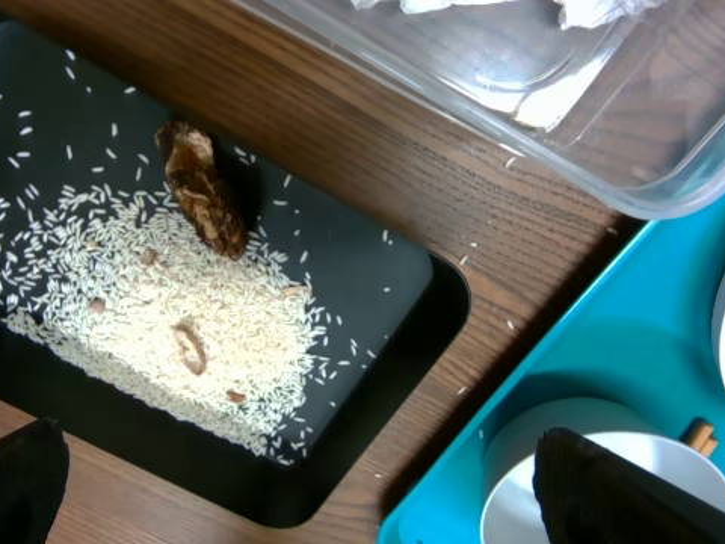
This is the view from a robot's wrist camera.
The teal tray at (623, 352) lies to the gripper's right.
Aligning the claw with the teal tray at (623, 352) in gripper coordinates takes 17.2 cm to the right and 8.2 cm down.
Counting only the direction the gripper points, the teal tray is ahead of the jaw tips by 14.7 cm.
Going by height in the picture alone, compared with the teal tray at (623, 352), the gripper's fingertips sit lower.
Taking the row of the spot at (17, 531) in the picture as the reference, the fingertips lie above it.
